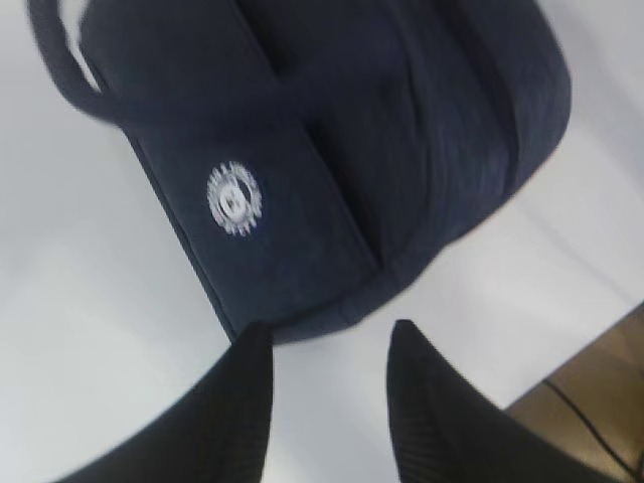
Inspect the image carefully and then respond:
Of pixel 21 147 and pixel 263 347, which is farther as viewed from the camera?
pixel 21 147

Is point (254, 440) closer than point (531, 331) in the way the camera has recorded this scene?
Yes

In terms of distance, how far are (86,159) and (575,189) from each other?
0.384 metres

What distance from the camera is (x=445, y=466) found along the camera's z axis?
0.073 m

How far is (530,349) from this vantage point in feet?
1.236

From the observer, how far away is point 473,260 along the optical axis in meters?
0.383

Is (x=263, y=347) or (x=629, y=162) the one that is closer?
(x=263, y=347)

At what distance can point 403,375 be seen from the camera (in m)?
0.103

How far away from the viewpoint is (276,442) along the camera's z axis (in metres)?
0.321

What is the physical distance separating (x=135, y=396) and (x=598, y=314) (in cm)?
34.9

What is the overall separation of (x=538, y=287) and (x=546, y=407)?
89 mm

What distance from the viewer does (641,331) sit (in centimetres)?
40.6

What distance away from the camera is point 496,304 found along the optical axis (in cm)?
37.9

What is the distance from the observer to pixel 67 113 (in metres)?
0.341

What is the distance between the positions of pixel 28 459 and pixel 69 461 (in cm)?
2.3

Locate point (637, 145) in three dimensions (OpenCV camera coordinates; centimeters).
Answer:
(28.6, -7.2, 45.4)

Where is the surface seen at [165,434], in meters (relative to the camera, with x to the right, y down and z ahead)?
(-0.023, 0.031, 0.074)

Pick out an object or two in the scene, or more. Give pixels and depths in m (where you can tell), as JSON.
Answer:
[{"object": "brown floor", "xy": [594, 393], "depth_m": 0.382}, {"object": "bag", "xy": [352, 132]}]
